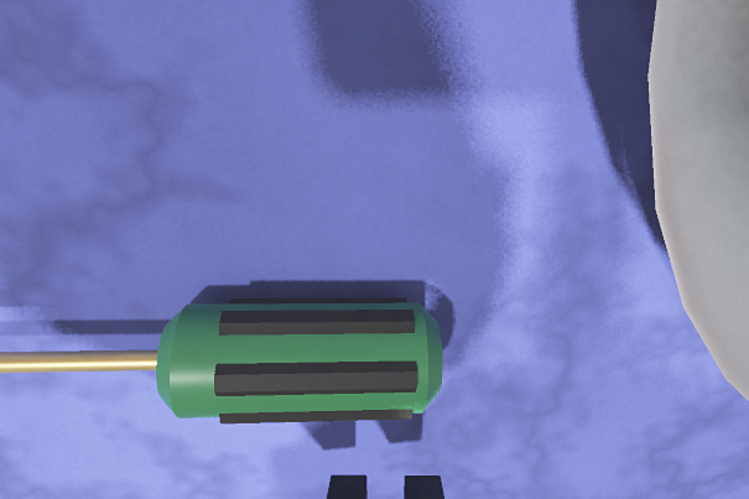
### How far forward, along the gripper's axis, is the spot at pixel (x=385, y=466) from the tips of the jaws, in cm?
1.2 cm

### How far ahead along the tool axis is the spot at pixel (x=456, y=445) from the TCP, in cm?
1.3 cm

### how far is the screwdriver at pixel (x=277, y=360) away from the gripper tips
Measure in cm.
4.8 cm

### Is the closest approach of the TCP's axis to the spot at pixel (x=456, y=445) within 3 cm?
yes

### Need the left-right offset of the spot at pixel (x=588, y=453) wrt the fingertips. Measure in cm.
4.8 cm right

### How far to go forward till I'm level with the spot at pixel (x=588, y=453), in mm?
16 mm

